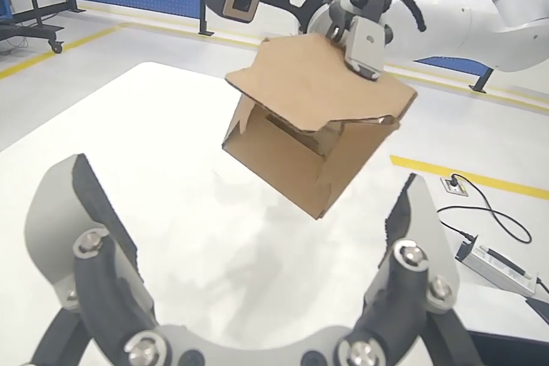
Set the gripper width for the cardboard near column 307, row 123: how wide is it? Reply in plain English.
I'd say 3.0in.
Along the viewing direction, how far away is the cardboard near column 307, row 123? Reply in plain English.
Close to 4.7in.
